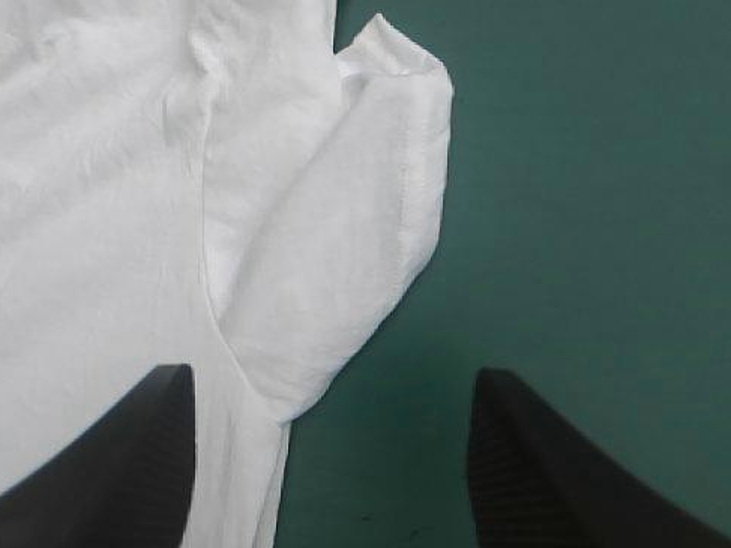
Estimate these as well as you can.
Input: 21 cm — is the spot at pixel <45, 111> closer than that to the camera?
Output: No
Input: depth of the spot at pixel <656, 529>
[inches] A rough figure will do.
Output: 3 in
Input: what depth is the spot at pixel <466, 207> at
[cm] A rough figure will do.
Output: 32 cm
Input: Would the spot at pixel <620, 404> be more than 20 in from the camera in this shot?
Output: No
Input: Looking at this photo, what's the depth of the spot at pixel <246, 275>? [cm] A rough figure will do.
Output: 31 cm
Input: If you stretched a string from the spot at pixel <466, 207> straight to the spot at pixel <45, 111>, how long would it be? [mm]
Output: 193 mm
